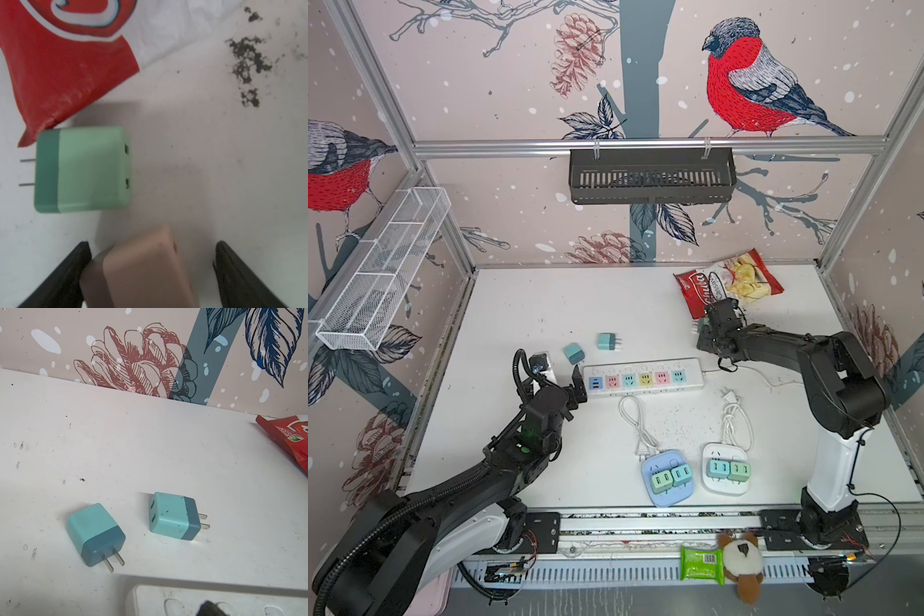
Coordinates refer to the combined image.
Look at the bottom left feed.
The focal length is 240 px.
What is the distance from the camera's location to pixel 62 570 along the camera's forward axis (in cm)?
20.2

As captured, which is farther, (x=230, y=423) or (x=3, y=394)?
(x=230, y=423)

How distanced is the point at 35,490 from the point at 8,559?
0.272ft

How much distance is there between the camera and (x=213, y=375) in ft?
1.894

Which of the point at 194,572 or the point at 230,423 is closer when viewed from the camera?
the point at 194,572

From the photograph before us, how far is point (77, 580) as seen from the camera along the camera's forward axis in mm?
202

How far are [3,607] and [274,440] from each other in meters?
0.508

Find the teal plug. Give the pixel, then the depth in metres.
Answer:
[95, 534], 0.213 metres

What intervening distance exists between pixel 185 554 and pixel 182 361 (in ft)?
1.299

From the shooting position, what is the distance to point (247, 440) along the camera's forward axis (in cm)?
49.8

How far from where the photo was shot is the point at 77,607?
0.614 feet

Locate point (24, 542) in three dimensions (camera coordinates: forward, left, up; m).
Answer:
(0.204, 0.124, -0.073)

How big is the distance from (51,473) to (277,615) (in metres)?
0.248

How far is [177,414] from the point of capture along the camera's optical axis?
49.5 centimetres

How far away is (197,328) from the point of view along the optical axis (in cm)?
51.7

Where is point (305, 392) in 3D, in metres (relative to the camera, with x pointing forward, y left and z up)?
(0.644, -0.301, 0.135)

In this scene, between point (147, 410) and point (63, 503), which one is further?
point (147, 410)

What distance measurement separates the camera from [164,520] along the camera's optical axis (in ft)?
0.854
